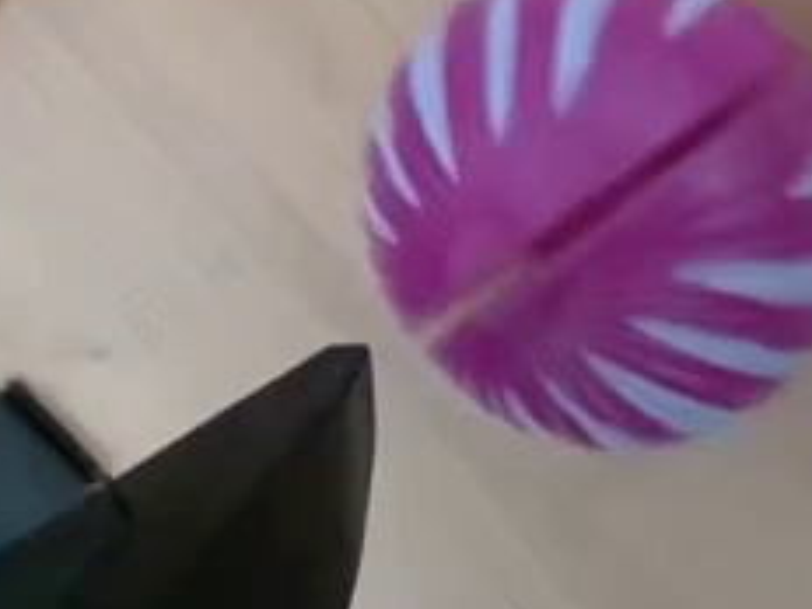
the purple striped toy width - 5.1 cm
